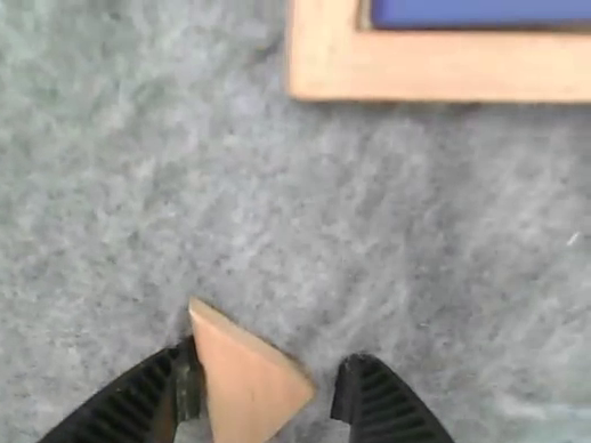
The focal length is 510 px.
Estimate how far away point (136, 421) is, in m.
0.096
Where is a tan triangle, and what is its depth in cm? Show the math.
Location: (244, 393)
Edges: (205, 388), (300, 370)
Apparent size = √((300 − 205)² + (388 − 370)²) = 97 px
Real size ≈ 2.1 cm
Distance = focal length × real size ÷ apparent size = 510 × 2.1 ÷ 97 = 11.0 cm
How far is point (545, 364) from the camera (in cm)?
11.9
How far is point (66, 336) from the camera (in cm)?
11.4
